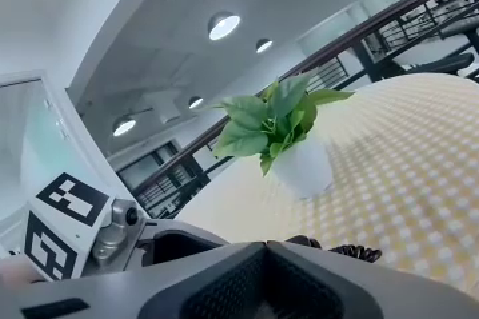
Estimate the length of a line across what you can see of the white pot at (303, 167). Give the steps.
Physical size ≈ 8.2 cm
Edges: (284, 184), (328, 155)
Apparent size = √((328 − 284)² + (184 − 155)²) = 53 px
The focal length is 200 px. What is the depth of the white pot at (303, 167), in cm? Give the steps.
Depth = focal length × physical size / apparent size = 200 × 8.2 / 53 = 30.9 cm
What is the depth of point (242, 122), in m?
0.281
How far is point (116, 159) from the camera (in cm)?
434.0
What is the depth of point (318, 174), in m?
0.302
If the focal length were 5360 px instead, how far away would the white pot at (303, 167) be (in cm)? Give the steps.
Depth = focal length × physical size / apparent size = 5360 × 8.2 / 53 = 829.3 cm
